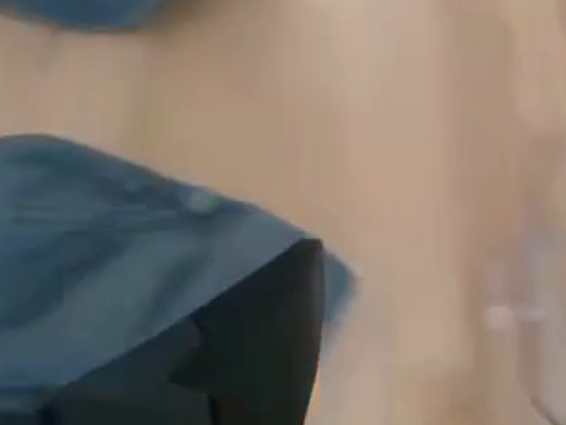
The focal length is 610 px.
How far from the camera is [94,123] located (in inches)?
14.17

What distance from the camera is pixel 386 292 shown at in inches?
12.71

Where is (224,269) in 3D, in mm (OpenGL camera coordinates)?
(-23, -24, -269)

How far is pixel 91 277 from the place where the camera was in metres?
0.27

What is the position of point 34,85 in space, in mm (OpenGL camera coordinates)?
(-137, 72, -368)

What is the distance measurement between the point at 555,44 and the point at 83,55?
0.31m

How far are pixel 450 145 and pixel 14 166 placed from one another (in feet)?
0.77

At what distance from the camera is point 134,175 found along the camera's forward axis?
32.8 centimetres

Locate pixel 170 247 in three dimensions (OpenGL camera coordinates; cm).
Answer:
(-5.0, -1.5, -29.3)

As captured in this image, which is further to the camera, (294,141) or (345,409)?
(294,141)

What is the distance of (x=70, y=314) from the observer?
0.25 m

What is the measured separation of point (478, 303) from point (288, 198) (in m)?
0.12

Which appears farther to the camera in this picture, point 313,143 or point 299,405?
point 313,143

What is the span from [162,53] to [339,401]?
229mm

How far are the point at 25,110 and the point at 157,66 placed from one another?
0.07 metres

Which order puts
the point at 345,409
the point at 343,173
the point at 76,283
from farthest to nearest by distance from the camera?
the point at 343,173, the point at 345,409, the point at 76,283

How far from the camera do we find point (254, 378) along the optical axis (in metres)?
0.07

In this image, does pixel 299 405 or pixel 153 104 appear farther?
pixel 153 104

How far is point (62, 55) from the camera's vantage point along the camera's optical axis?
1.244ft

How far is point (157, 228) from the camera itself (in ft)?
1.01

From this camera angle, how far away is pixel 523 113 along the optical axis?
382 mm

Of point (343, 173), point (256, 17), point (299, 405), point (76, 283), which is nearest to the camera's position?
point (299, 405)

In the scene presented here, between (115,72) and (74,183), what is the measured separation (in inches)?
3.71
